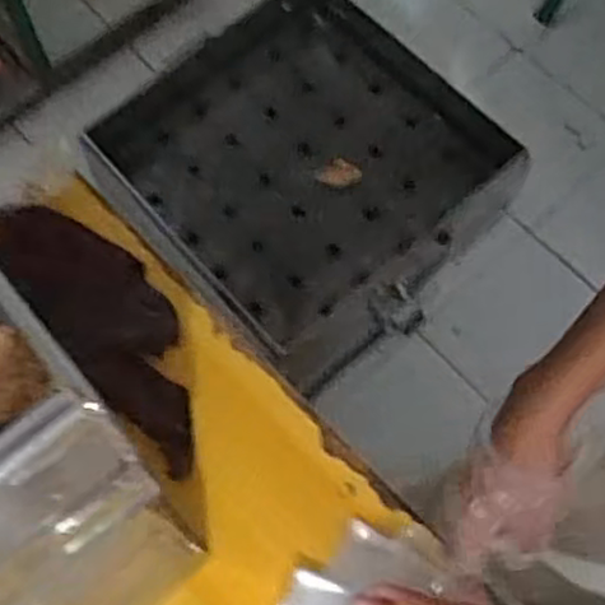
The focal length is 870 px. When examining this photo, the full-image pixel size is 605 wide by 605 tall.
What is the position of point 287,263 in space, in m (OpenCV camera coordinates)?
(-0.019, -0.050, 1.092)

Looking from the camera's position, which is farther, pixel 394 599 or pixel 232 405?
pixel 232 405

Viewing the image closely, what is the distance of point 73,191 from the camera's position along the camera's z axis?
87.2cm

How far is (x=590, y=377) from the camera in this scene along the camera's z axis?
61.2cm

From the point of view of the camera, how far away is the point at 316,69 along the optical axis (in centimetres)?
119.1

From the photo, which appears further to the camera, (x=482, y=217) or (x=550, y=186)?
(x=550, y=186)

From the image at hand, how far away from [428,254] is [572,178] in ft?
2.97

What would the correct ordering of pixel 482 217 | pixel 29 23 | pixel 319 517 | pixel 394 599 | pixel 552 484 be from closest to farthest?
pixel 552 484
pixel 394 599
pixel 319 517
pixel 482 217
pixel 29 23

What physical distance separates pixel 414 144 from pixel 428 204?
93 mm

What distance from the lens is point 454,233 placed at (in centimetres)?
105.4

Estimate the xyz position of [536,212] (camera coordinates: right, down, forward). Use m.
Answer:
(0.477, -0.186, 1.804)

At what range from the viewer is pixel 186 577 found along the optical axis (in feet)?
2.50

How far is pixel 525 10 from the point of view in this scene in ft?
6.58

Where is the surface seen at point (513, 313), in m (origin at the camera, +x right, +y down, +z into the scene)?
(0.385, 0.020, 1.627)

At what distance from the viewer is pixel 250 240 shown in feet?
3.67

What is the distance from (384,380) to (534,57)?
840mm

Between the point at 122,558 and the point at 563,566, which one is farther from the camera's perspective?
the point at 563,566

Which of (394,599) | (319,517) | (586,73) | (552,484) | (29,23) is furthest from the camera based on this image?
(586,73)

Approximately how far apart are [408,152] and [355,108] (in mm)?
96

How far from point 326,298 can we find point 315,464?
30.2 cm

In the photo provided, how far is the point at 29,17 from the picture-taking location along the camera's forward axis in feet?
5.55

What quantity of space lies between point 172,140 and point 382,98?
0.949ft

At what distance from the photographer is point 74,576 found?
2.440ft
